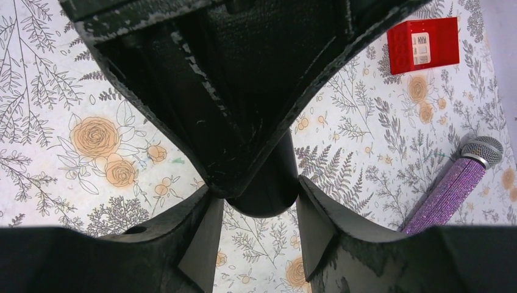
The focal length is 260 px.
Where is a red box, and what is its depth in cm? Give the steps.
Position in the image: (422, 39)
Endpoints: (421, 20), (426, 68)
Size in the image = √((426 - 421)² + (68 - 20)²) = 48 px
True size ≈ 6.7 cm
Distance = focal length × true size / size in the image = 260 × 6.7 / 48 = 36.3 cm
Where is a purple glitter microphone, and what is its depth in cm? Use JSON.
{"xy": [481, 152], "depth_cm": 40.2}
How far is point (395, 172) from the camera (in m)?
0.39
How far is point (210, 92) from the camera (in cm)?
7.8
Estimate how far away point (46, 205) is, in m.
0.24
